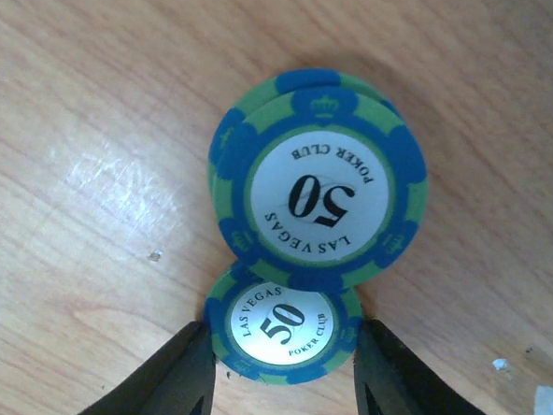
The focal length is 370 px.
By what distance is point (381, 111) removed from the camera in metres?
0.06

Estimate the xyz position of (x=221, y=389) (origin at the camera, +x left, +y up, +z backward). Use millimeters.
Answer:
(15, -51, -102)

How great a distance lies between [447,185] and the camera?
0.261ft

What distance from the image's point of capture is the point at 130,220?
8.5cm

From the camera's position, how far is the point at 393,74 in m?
0.07

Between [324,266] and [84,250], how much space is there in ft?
0.19

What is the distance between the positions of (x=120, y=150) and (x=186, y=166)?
1.5cm

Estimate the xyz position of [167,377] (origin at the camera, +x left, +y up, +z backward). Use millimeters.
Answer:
(19, -30, -64)

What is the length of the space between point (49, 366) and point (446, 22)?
12.8 cm

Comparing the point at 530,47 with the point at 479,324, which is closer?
the point at 530,47

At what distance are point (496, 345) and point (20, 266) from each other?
0.404ft

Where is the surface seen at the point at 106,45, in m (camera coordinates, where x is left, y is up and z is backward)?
(0.033, 0.032, -0.072)

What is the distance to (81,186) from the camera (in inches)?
3.24

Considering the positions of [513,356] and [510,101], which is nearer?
[510,101]

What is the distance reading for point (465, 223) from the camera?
0.272ft

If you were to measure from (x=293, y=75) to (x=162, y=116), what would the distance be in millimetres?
30

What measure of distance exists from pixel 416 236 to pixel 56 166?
0.271 feet

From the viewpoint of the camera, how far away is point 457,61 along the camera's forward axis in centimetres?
7.1

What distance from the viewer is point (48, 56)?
73 mm

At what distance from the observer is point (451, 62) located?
71 millimetres
